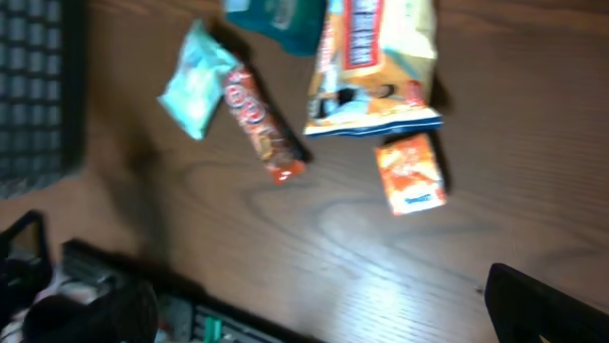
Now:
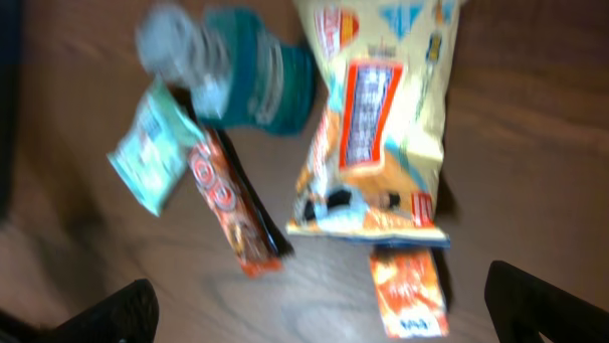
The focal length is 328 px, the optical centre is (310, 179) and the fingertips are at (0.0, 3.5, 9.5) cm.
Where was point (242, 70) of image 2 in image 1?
out of view
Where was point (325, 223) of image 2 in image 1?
[335, 117]
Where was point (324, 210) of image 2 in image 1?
[334, 107]
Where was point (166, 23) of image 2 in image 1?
out of view
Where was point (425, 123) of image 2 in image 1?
[416, 23]
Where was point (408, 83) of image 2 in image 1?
out of view
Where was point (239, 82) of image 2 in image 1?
out of view
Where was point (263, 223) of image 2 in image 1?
[289, 136]
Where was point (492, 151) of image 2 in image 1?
[479, 45]
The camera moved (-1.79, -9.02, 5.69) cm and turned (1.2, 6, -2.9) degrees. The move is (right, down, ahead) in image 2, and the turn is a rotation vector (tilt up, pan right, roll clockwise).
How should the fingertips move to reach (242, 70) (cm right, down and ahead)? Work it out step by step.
In image 1: out of view, so can't triangulate
Depth ≈ 18.4 cm
Right of the camera = (x - centre x) * depth / focal length = (242 - 310) * 18.4 / 328 = -3.8 cm
Down from the camera = (y - centre y) * depth / focal length = (70 - 179) * 18.4 / 328 = -6.1 cm
Offset = (right, down, depth) - fingertips = (-3.8, -6.1, 18.4) - (0.0, 3.5, 9.5) = (-3.8, -9.6, 8.9) cm
If I closed now, would that point be between the fingertips? no
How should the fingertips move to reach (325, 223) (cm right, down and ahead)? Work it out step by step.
In image 1: (335, 117)
Lens distortion: small
Without the rotation = (335, 117) rotated by (-1.2, -6, 2.9) degrees = (303, 125)
Disparity in y = 125 - 223 = -98 px
Pixels from centre = 125 - 179 = -54 px
Depth = (focal length * move down - pixels from centre * move ahead) / disparity = (328 * (-9.02) - (-54) * 5.69) / (-98) = (-2958.56 - (-307.26)) / (-98) = -2651.3 / (-98) = 27.1 cm
Right of the camera = (x - centre x) * depth / focal length = (325 - 310) * 27.1 / 328 = 1.2 cm
Down from the camera = (y - centre y) * depth / focal length = (223 - 179) * 27.1 / 328 = 3.6 cm
Offset = (right, down, depth) - fingertips = (1.2, 3.6, 27.1) - (0.0, 3.5, 9.5) = (1.2, 0.1, 17.6) cm
If I closed now, would that point be between the fingertips? no
